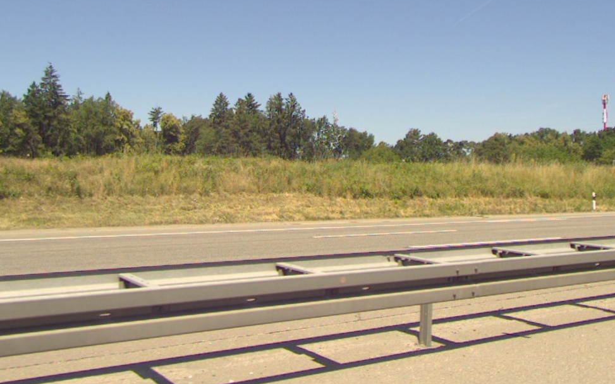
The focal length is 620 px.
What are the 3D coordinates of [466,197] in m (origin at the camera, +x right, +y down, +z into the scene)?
(8.82, 0.25, 35.88)

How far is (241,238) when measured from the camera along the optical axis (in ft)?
50.9

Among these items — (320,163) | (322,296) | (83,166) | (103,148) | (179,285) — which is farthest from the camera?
(320,163)

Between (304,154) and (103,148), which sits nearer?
(103,148)

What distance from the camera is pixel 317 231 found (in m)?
17.7

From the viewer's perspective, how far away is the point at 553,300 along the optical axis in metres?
7.53

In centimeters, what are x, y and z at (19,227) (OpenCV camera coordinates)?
(-361, 44, 753)

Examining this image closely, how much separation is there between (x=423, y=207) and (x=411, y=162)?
5499 mm

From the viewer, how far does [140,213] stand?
2354 cm

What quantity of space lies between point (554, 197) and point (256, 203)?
22.2m

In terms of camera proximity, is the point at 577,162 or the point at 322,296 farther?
the point at 577,162

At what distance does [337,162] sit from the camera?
34.2 meters

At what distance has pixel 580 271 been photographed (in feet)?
20.8

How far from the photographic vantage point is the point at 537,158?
44668mm

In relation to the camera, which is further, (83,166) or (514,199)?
(514,199)

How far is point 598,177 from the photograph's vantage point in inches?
1887

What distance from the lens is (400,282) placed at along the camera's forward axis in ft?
16.4

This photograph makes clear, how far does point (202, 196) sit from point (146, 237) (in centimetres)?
1070

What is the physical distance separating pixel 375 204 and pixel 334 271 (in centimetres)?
2665

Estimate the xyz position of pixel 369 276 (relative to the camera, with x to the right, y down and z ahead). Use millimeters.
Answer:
(445, 599, 4689)

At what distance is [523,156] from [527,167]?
1.96 metres

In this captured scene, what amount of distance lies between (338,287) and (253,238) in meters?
10.8

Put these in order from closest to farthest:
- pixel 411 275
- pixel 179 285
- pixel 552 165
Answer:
pixel 179 285
pixel 411 275
pixel 552 165
